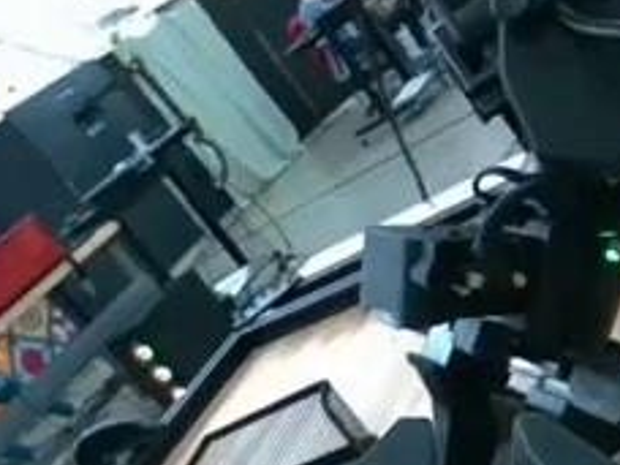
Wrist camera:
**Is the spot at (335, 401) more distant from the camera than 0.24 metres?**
yes

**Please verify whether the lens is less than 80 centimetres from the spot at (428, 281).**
yes

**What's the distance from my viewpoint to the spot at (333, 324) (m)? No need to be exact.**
about 0.75 metres

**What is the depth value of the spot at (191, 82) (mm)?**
about 4926 millimetres

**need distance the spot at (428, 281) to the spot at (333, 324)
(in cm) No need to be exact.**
about 44 centimetres

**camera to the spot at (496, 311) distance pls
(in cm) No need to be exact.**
about 31 centimetres

